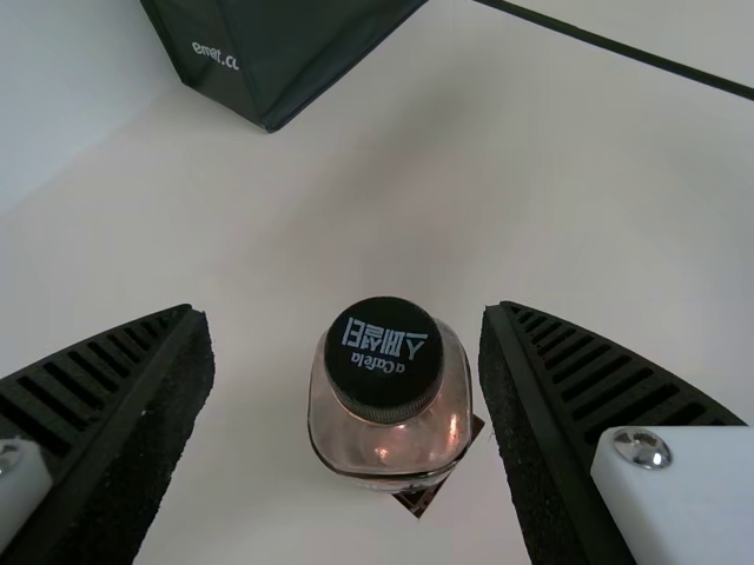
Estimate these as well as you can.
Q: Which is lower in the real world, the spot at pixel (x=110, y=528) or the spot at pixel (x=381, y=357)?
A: spot at pixel (x=381, y=357)
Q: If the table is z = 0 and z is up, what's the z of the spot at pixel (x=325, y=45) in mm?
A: 37
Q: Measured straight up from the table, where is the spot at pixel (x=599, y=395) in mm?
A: 221
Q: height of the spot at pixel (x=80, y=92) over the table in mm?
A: 45
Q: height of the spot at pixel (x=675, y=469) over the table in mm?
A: 236
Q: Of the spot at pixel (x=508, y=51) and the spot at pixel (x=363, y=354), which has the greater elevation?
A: spot at pixel (x=363, y=354)
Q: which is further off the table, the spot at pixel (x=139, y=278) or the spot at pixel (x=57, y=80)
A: spot at pixel (x=57, y=80)
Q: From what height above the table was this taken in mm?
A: 306
